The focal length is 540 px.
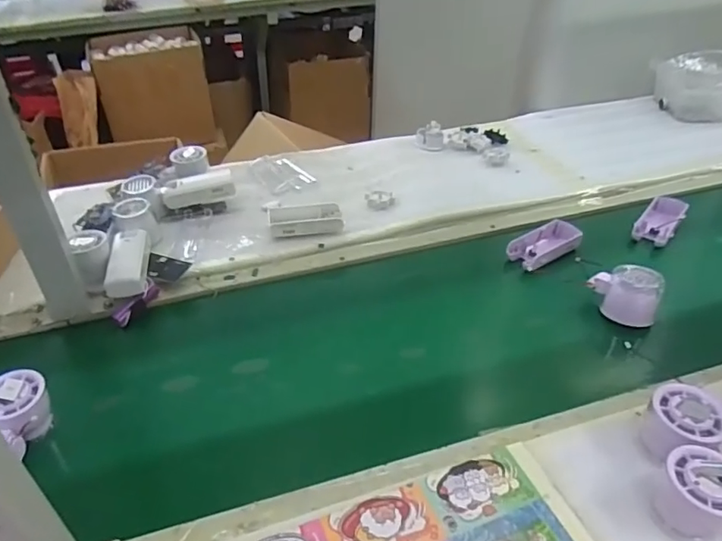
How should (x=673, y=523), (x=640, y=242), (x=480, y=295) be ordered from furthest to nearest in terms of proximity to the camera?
1. (x=640, y=242)
2. (x=480, y=295)
3. (x=673, y=523)

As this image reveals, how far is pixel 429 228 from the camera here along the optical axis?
2.635ft

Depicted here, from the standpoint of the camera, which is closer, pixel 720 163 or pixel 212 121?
pixel 720 163

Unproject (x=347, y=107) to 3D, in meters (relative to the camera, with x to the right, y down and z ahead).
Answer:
(-0.058, -0.683, 2.265)

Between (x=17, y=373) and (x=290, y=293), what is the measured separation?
1.036 ft

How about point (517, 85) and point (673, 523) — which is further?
point (517, 85)

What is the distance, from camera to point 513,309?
705mm

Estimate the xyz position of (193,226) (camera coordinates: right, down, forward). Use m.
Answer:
(-0.242, -0.064, 0.766)

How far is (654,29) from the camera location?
1.119 m

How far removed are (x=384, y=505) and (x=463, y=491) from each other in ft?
0.227

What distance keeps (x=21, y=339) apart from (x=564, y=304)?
2.216 ft

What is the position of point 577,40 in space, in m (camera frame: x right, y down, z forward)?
(0.426, -0.455, 1.104)

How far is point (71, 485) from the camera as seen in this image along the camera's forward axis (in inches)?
20.17

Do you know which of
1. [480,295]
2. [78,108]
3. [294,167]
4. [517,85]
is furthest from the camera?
[78,108]

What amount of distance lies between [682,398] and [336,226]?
456 mm

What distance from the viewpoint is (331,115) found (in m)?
2.280

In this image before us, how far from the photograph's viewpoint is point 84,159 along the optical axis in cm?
127.7

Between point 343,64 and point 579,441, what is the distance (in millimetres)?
1937

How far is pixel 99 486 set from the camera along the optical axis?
51.3cm

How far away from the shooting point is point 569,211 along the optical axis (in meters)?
0.855

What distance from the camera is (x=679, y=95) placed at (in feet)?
3.615

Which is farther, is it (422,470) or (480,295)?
(480,295)

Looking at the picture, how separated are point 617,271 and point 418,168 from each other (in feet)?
1.192
